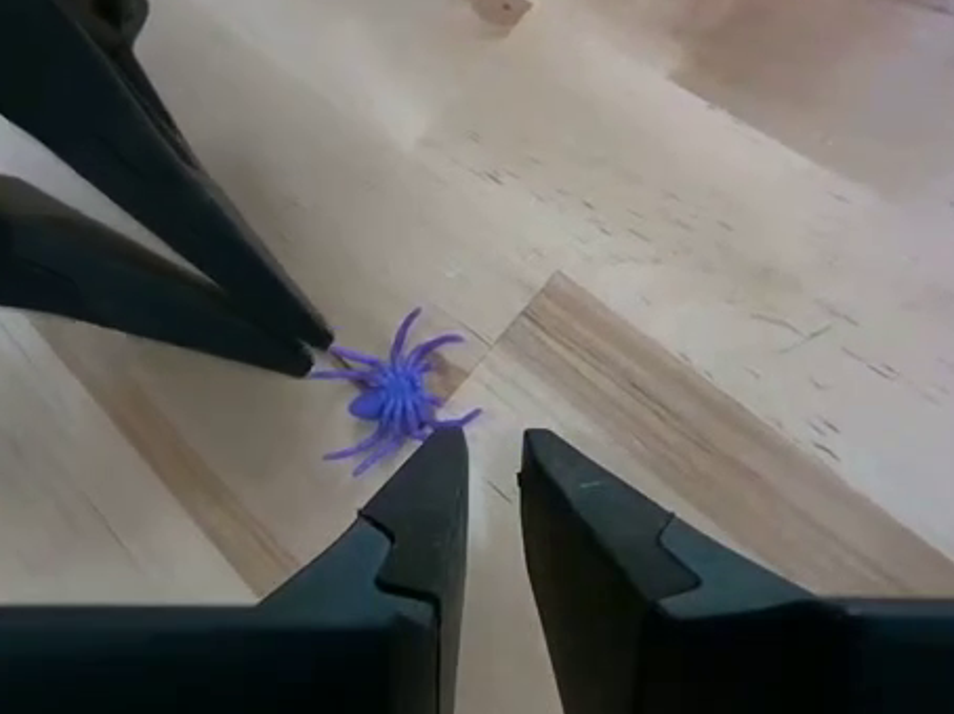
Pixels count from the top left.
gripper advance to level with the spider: 2.6cm
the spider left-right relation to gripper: left
